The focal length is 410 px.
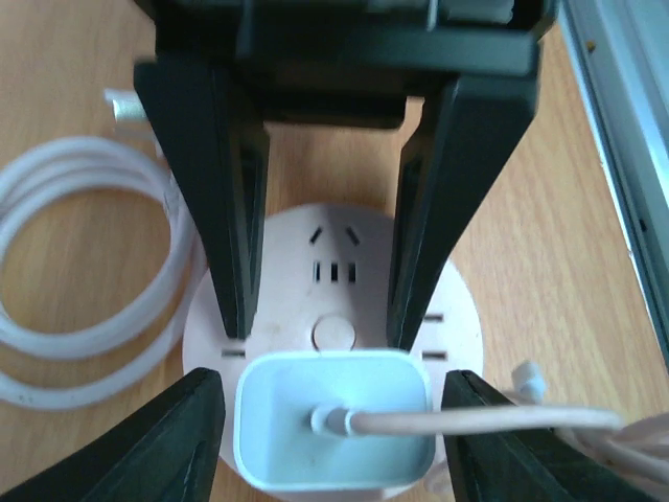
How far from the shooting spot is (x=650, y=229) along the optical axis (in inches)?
7.91

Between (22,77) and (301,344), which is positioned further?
(22,77)

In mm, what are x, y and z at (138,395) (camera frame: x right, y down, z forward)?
(-73, 56, 155)

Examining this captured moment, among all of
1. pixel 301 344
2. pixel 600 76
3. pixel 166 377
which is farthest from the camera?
pixel 600 76

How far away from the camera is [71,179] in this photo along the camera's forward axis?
0.18m

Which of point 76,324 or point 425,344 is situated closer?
point 425,344

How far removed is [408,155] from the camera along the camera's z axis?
0.433 feet

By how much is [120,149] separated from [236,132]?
0.351 feet

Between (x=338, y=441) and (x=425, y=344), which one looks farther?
(x=425, y=344)

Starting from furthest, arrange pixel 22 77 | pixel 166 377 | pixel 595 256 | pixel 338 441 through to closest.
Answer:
pixel 22 77
pixel 595 256
pixel 166 377
pixel 338 441

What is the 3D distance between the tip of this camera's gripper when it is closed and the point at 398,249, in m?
0.05

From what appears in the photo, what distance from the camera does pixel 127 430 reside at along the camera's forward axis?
0.215 feet

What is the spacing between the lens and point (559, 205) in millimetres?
192

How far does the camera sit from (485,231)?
0.18m

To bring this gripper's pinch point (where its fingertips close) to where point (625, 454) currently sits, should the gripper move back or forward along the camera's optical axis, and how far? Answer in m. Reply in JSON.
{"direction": "back", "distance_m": 0.028}

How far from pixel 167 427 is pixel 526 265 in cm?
15.9

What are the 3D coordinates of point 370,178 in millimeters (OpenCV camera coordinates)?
(19, -33, 195)

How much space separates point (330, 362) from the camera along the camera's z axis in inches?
3.54

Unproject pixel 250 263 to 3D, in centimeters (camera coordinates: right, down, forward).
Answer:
(-2.6, 0.5, 13.3)

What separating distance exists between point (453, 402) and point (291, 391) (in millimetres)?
36

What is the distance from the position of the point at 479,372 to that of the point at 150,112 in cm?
12.2

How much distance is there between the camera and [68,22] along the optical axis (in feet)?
0.75

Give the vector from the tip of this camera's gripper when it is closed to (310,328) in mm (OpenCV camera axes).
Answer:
(-7, -7, 42)

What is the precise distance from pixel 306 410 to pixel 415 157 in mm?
77

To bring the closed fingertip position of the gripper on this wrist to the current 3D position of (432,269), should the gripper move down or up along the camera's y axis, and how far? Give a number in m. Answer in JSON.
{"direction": "up", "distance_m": 0.028}

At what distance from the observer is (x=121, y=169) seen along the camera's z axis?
189 millimetres

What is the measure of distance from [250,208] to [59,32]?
188 mm
